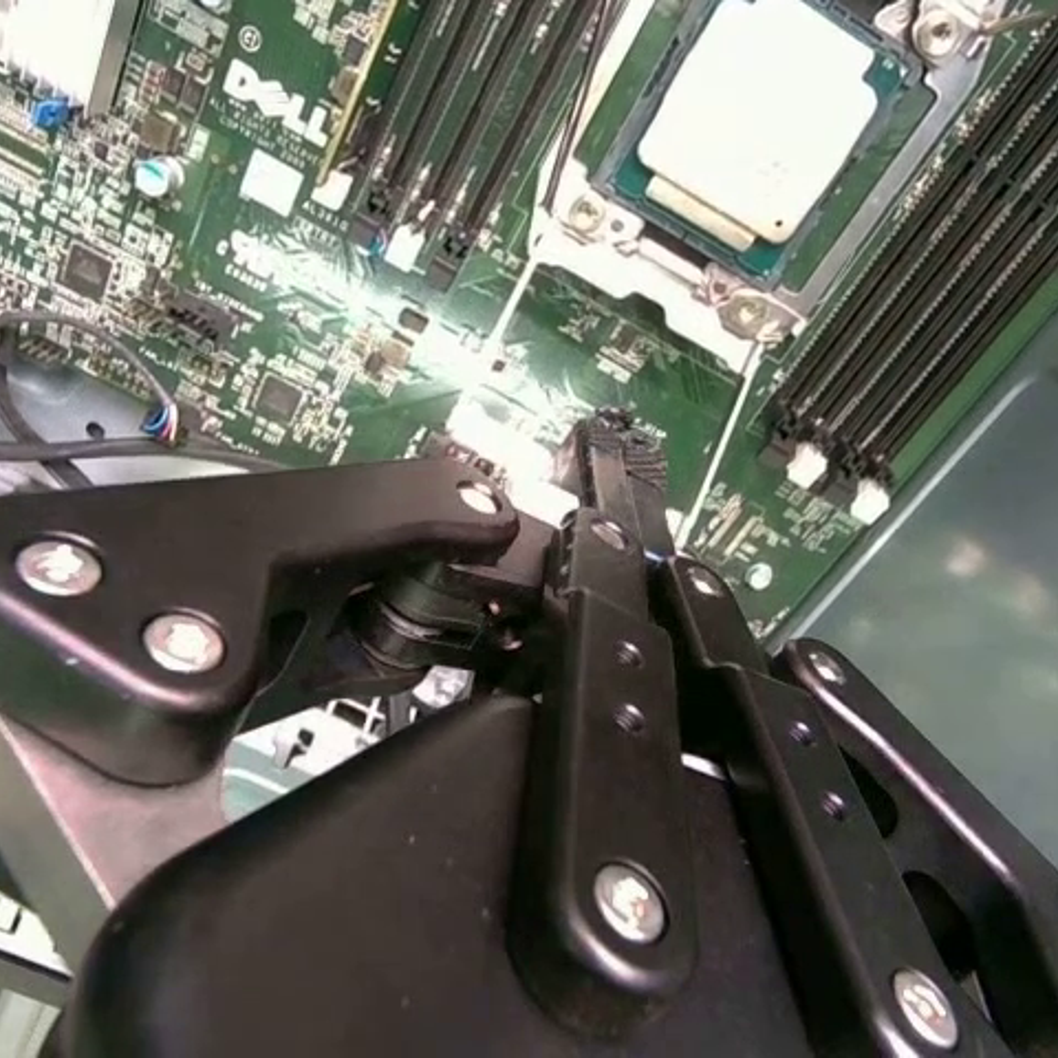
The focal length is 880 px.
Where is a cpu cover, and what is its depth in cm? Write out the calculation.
Location: (655, 162)
Edges: (679, 71), (838, 166)
Size in pixels = sqrt((838 - 679)^2 + (166 - 71)^2) = 185 px
Actual size ≈ 4.2 cm
Depth = focal length * actual size / size in pixels = 880 * 4.2 / 185 = 20.0 cm
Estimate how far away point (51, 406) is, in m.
0.26
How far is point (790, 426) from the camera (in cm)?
22.3
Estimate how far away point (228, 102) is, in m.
0.21
